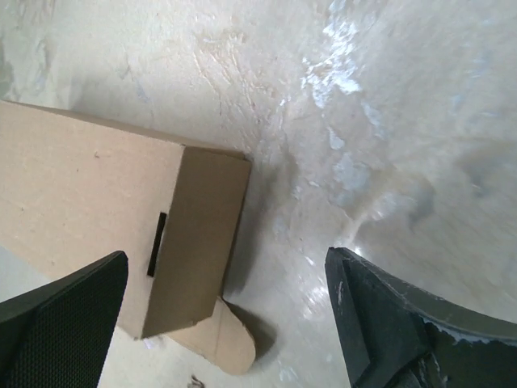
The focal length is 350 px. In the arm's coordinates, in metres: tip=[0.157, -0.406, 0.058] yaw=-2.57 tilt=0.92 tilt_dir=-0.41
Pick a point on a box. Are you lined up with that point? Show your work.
Box: pixel (98, 186)
Going straight down, the gripper lands at: (284, 234)
Offset right in the image ≈ -0.076 m
Offset up in the image ≈ 0.025 m
Image right, in the arm's axes = (cos(yaw), sin(yaw)) = (cos(-2.57), sin(-2.57)) = (-0.841, -0.541)
Image up, in the arm's axes = (-sin(yaw), cos(yaw)) = (0.541, -0.841)
Move = offset right * image right + offset up * image up = -0.076 * (-0.841, -0.541) + 0.025 * (0.541, -0.841) = (0.077, 0.020) m
Target = tip + move = (0.157, -0.406) + (0.077, 0.020) = (0.234, -0.386) m
Length of the move = sqrt(0.077^2 + 0.020^2) = 0.080 m
Lined up (within 0.02 m)? 0.080 >= 0.02, so no
